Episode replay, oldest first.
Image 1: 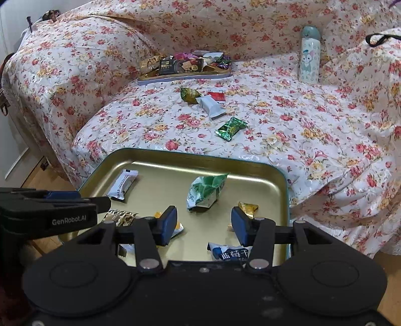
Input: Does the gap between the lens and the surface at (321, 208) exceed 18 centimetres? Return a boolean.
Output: true
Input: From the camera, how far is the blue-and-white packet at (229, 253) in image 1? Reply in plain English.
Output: 17.6 centimetres from the camera.
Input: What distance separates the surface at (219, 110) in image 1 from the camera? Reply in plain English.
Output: Maybe 36.8 centimetres.
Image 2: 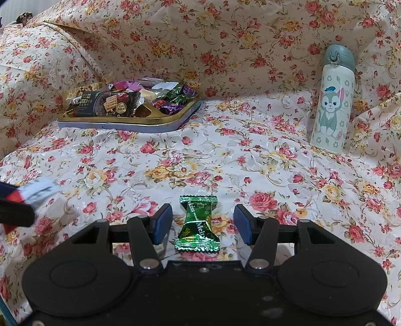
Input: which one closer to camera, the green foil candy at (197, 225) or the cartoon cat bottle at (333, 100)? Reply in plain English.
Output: The green foil candy sits closer.
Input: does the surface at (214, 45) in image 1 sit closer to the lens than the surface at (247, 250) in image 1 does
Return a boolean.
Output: false
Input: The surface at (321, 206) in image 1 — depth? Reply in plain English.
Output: Its depth is about 25.7 centimetres.
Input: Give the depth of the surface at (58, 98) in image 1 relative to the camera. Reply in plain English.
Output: Estimated at 36.3 centimetres.
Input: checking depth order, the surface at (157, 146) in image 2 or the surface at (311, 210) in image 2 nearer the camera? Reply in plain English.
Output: The surface at (311, 210) in image 2 is closer.
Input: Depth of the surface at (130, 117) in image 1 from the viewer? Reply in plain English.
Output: About 41.2 centimetres from the camera.
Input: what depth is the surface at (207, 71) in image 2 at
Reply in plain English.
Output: The depth is 37.0 centimetres.
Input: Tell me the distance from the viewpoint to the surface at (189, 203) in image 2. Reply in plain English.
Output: Estimated at 14.5 centimetres.
